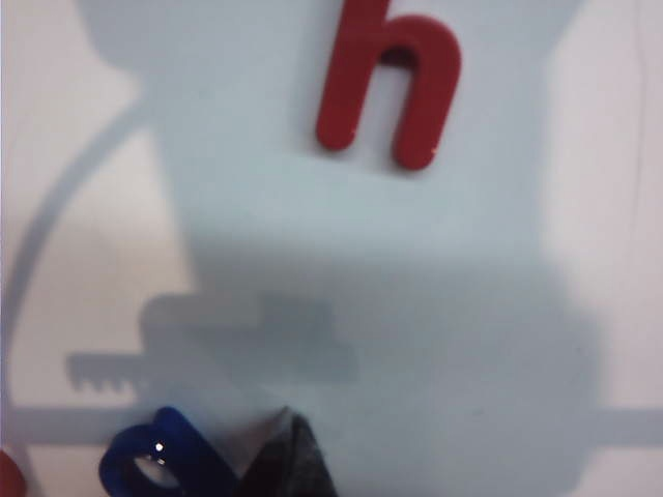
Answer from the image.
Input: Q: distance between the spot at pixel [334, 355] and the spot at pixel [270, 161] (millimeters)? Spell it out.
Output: forty-two millimetres
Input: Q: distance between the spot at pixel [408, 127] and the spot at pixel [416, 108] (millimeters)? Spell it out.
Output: three millimetres
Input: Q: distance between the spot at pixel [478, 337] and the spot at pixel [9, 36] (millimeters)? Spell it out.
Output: ninety-nine millimetres
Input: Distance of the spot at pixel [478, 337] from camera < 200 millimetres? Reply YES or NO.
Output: YES
